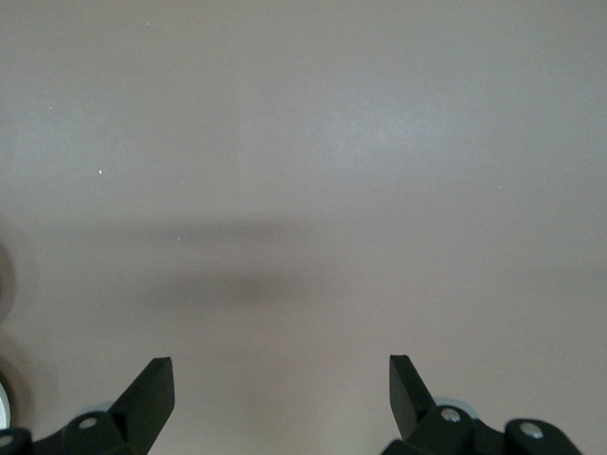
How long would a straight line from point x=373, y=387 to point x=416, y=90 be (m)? 0.435 m
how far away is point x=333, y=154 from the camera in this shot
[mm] 505 mm
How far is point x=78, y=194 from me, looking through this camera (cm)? 52.5 cm
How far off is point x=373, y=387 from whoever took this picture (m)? 0.557 m
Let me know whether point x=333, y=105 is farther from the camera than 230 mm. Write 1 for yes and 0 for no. 1
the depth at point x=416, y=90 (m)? 0.488 m
